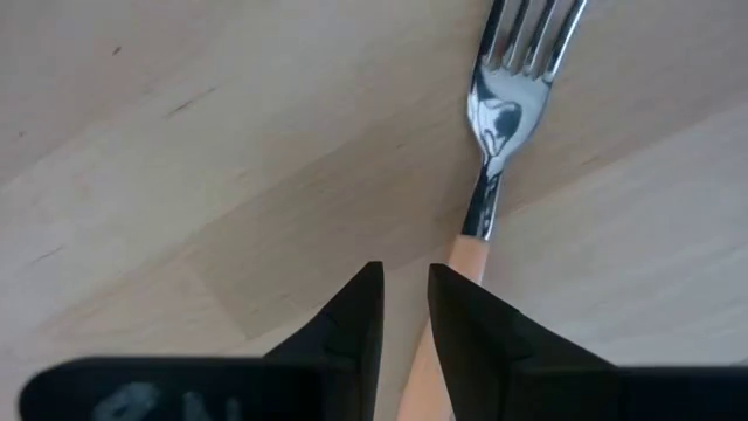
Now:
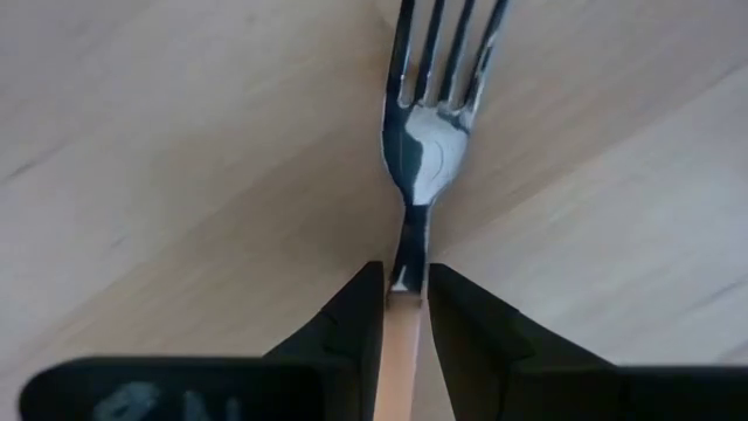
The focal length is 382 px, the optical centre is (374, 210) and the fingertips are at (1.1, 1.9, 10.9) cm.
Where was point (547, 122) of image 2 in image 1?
[629, 95]
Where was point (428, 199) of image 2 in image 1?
[500, 160]
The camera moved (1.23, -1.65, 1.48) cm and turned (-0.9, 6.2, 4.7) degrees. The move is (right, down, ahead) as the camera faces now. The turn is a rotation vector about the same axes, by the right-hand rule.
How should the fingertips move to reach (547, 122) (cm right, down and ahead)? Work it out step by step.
Same point in image 1: (629, 95)
Lens distortion: small
With the camera's turn undone = (629, 95) rotated by (0.9, -6.2, -4.7) degrees = (565, 78)
Parallax in y = 78 - 122 = -44 px
Pixels from centre = 78 - 210 = -132 px
Depth = (focal length · move down - pixels from centre · move ahead) / parallax = (382 · (-1.65) - (-132) · 1.48) / (-44) = (-630.3 - (-195.36)) / (-44) = -434.94 / (-44) = 9.9 cm
Right of the camera = (x - centre x) · depth / focal length = (547 - 374) · 9.9 / 382 = 4.5 cm
Down from the camera = (y - centre y) · depth / focal length = (122 - 210) · 9.9 / 382 = -2.3 cm
From the fingertips = (right, down, depth) - fingertips = (4.5, -2.3, 9.9) - (1.1, 1.9, 10.9) = (3.4, -4.2, -1.0) cm
Is that point where the fingertips would close? no
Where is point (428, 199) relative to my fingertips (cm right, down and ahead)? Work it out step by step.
Same point in image 1: (500, 160)
Lens distortion: small
With the camera's turn undone = (500, 160) rotated by (0.9, -6.2, -4.7) degrees = (451, 147)
Parallax in y = 147 - 199 = -52 px
Pixels from centre = 147 - 210 = -63 px
Depth = (focal length · move down - pixels from centre · move ahead) / parallax = (382 · (-1.65) - (-63) · 1.48) / (-52) = (-630.3 - (-93.24)) / (-52) = -537.06 / (-52) = 10.3 cm
Right of the camera = (x - centre x) · depth / focal length = (428 - 374) · 10.3 / 382 = 1.5 cm
Down from the camera = (y - centre y) · depth / focal length = (199 - 210) · 10.3 / 382 = -0.3 cm
From the fingertips = (right, down, depth) - fingertips = (1.5, -0.3, 10.3) - (1.1, 1.9, 10.9) = (0.4, -2.2, -0.6) cm
Is that point where the fingertips would close? no
